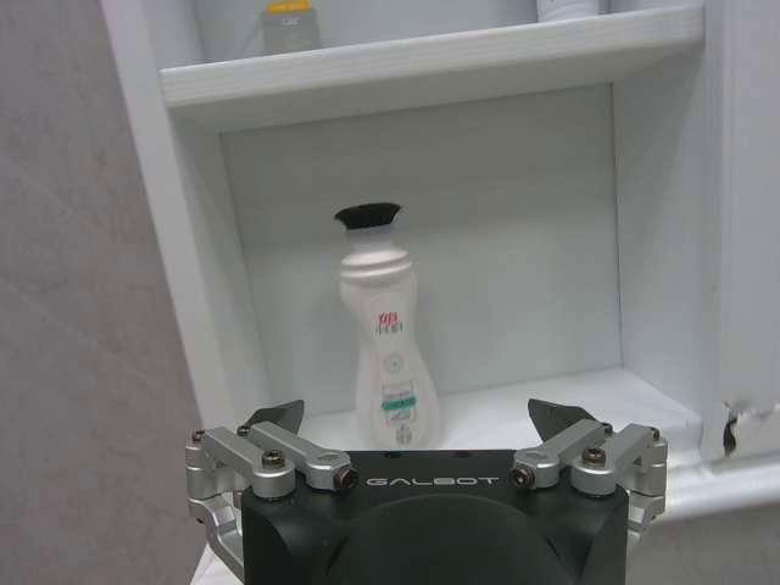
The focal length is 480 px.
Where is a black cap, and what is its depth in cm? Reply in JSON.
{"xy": [372, 213], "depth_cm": 26.4}
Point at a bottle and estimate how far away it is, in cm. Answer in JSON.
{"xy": [396, 402], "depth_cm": 28.1}
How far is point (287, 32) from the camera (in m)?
0.286
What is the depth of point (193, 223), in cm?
24.2
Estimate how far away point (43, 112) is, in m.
0.319
